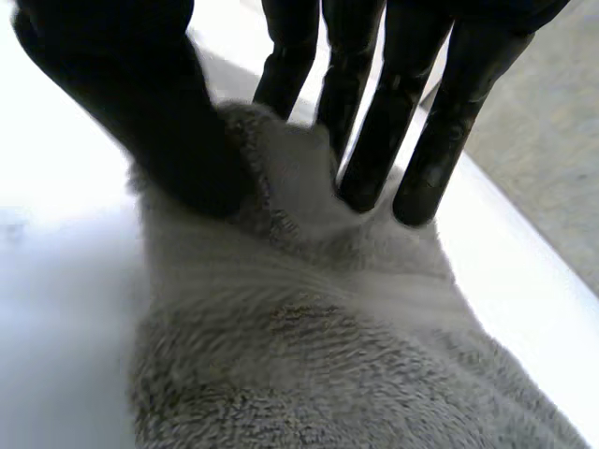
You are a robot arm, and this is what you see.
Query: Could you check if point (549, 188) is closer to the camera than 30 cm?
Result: No.
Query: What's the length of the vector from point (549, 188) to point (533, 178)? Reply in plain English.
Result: It comes to 3.2 cm.
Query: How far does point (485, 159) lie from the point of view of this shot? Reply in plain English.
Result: 69.8 cm from the camera.
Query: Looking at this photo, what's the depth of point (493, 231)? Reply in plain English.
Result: 44.7 cm, roughly.
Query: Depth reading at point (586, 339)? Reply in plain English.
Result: I'd say 37.0 cm.
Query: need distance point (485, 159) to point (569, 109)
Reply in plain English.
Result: I'd say 14.8 cm.
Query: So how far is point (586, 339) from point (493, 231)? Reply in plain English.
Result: Roughly 14.2 cm in a straight line.
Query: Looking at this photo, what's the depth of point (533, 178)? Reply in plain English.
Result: The depth is 62.2 cm.
